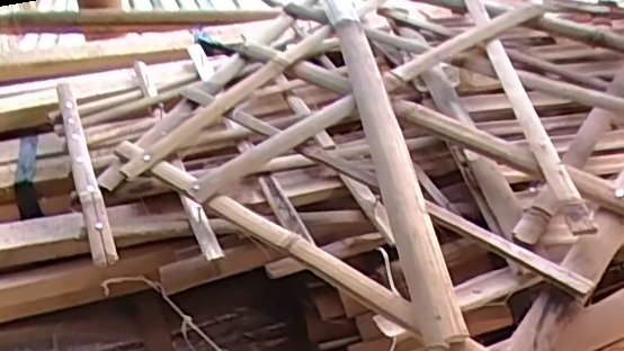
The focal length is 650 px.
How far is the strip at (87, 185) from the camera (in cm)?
75.7
